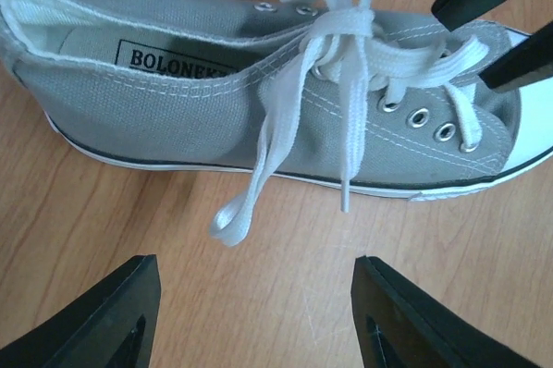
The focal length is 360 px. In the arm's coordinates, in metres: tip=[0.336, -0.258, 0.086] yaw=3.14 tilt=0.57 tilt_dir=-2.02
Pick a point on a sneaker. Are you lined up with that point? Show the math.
Sneaker: pixel (350, 97)
Spot straight below the gripper: (228, 250)
Gap right in the picture: about 0.029 m
Gap up in the picture: about 0.049 m
Picture right, in the arm's axes = (cos(yaw), sin(yaw)) = (cos(3.14), sin(3.14)) = (-1.000, 0.002)
Picture up, in the arm's axes = (-sin(yaw), cos(yaw)) = (-0.002, -1.000)
Move = gap right * picture right + gap up * picture up = 0.029 * (-1.000, 0.002) + 0.049 * (-0.002, -1.000) = (-0.029, -0.049) m
New position = tip + move = (0.336, -0.258) + (-0.029, -0.049) = (0.307, -0.307) m
Distance to move = sqrt((-0.029)^2 + (-0.049)^2) = 0.057 m
Lined up (within 0.02 m)? 0.057 >= 0.02, so no
